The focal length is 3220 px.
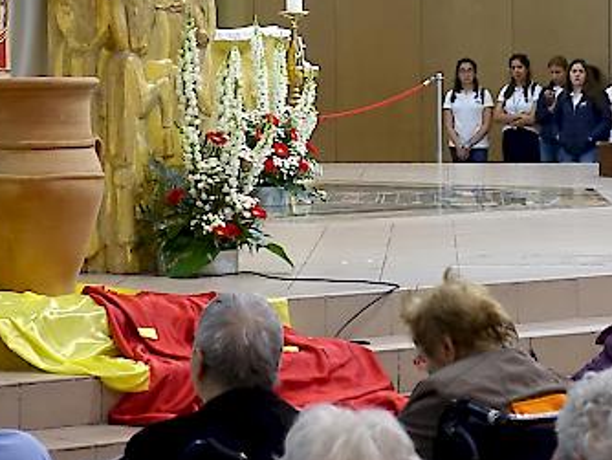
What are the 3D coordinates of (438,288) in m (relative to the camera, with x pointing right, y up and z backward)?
(0.26, -0.12, -6.37)

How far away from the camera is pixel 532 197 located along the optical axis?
1797 centimetres

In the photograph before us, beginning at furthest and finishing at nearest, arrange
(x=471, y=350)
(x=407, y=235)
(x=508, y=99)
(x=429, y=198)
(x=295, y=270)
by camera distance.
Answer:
(x=508, y=99), (x=429, y=198), (x=407, y=235), (x=295, y=270), (x=471, y=350)

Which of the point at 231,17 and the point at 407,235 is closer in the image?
the point at 407,235

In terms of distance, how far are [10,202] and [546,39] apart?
16.4m

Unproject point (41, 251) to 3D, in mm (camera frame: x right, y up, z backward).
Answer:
(-821, -68, -9994)

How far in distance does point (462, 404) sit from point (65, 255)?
4439mm

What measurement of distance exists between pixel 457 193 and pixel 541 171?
12.7 ft

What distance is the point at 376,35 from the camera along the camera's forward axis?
1066 inches

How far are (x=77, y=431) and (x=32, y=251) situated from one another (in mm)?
1197

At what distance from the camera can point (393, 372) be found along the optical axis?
33.0 ft

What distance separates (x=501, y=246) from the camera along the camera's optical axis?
1321cm

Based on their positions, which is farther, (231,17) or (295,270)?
(231,17)

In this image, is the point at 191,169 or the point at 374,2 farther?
the point at 374,2

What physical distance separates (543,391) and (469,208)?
1038 centimetres

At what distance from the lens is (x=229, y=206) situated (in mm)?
11160

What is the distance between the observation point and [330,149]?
27353 mm

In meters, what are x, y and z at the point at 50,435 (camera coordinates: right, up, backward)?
(-0.70, -0.56, -8.80)

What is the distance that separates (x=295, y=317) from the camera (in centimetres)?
1031

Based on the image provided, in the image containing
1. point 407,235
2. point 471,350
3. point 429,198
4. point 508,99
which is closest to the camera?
point 471,350

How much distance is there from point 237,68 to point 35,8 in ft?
2.42

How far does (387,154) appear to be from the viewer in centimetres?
2712

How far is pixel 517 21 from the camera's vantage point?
86.0 feet
